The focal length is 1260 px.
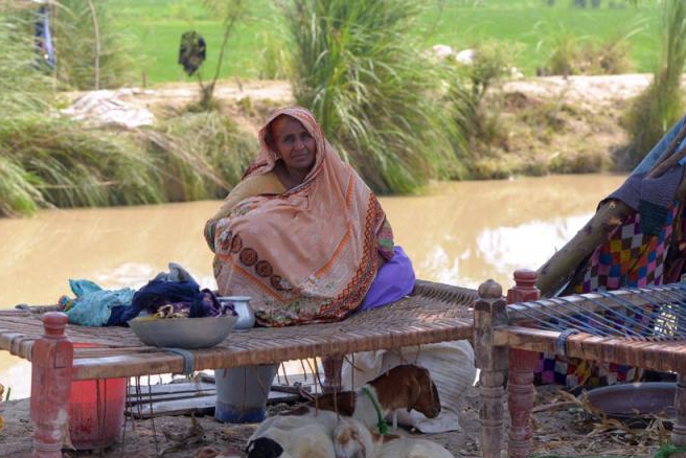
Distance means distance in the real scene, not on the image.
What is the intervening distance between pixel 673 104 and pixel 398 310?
33.5ft

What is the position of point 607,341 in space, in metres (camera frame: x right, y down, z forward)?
(0.70, 0.30, 3.38)

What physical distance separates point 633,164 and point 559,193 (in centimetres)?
165

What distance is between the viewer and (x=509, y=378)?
153 inches

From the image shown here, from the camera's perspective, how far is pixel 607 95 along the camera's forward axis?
14.9m

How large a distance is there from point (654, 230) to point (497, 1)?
58.1m

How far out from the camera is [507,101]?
1421cm

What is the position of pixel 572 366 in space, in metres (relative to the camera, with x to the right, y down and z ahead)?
(0.92, 0.55, 5.11)

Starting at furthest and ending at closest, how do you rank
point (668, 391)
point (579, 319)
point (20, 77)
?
point (20, 77), point (668, 391), point (579, 319)

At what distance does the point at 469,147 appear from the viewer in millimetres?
13784

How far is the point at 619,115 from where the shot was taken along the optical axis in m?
14.6

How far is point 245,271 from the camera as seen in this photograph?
4.38 m

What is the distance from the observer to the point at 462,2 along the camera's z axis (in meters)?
17.4

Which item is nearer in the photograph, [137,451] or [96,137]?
[137,451]

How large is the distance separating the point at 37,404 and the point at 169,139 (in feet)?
28.2

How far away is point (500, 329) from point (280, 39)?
9.77 meters

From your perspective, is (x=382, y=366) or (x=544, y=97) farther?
(x=544, y=97)

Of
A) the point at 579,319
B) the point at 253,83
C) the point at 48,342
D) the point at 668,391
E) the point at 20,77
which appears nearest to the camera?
the point at 48,342

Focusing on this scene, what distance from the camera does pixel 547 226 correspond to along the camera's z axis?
37.3ft

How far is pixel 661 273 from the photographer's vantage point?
5.06 meters

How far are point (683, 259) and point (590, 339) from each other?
1983 millimetres

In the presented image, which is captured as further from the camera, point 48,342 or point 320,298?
point 320,298

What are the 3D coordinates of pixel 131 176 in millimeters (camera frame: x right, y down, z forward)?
(-1917, -479, 11331)
